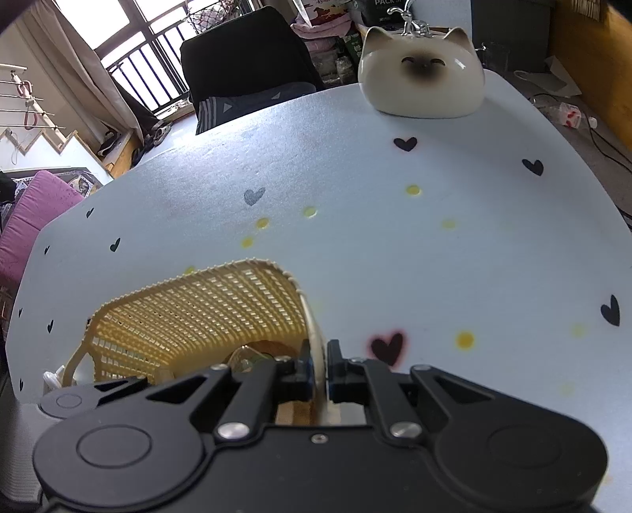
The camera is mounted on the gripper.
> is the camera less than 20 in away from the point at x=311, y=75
no
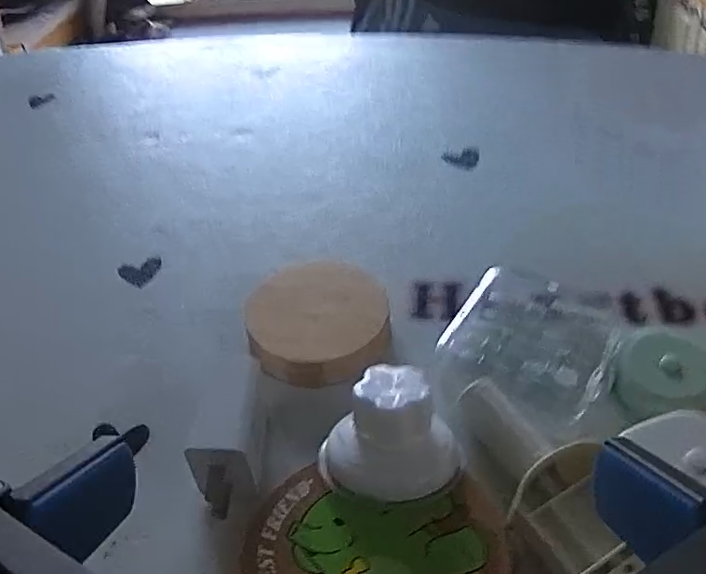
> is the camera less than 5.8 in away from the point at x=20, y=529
yes
